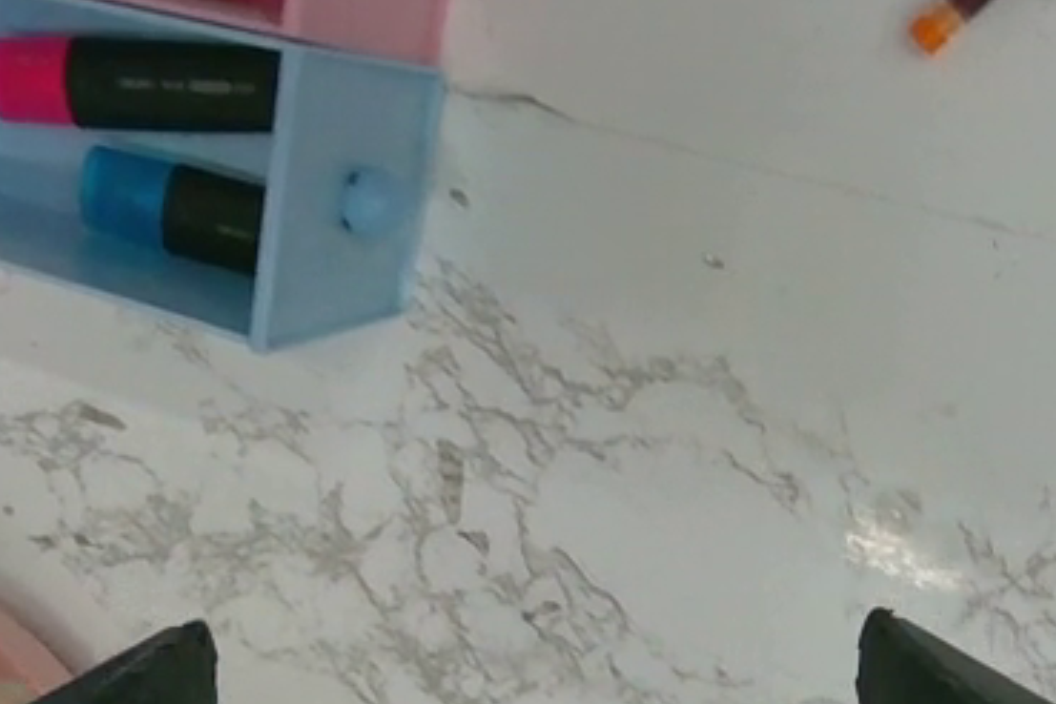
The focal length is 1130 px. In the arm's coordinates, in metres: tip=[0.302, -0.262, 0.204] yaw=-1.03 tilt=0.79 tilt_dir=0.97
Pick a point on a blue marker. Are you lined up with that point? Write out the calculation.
Blue marker: pixel (173, 207)
Spot straight below the gripper: (794, 460)
Gap right in the image: about -0.186 m
Gap up in the image: about 0.075 m
Image right, in the arm's axes = (cos(yaw), sin(yaw)) = (cos(-1.03), sin(-1.03)) = (0.515, -0.857)
Image up, in the arm's axes = (-sin(yaw), cos(yaw)) = (0.857, 0.515)
Move = gap right * image right + gap up * image up = -0.186 * (0.515, -0.857) + 0.075 * (0.857, 0.515) = (-0.032, 0.198) m
New position = tip + move = (0.302, -0.262) + (-0.032, 0.198) = (0.270, -0.064) m
Length of the move = sqrt((-0.032)^2 + 0.198^2) = 0.201 m
Lined up (within 0.02 m)? 0.201 >= 0.02, so no
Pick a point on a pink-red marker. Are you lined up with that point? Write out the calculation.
Pink-red marker: pixel (133, 84)
Spot straight below the gripper: (794, 460)
Gap right in the image: about -0.195 m
Gap up in the image: about 0.112 m
Image right, in the arm's axes = (cos(yaw), sin(yaw)) = (cos(-1.03), sin(-1.03)) = (0.515, -0.857)
Image up, in the arm's axes = (-sin(yaw), cos(yaw)) = (0.857, 0.515)
Move = gap right * image right + gap up * image up = -0.195 * (0.515, -0.857) + 0.112 * (0.857, 0.515) = (-0.004, 0.225) m
New position = tip + move = (0.302, -0.262) + (-0.004, 0.225) = (0.298, -0.037) m
Length of the move = sqrt((-0.004)^2 + 0.225^2) = 0.225 m
Lined up (within 0.02 m)? 0.225 >= 0.02, so no
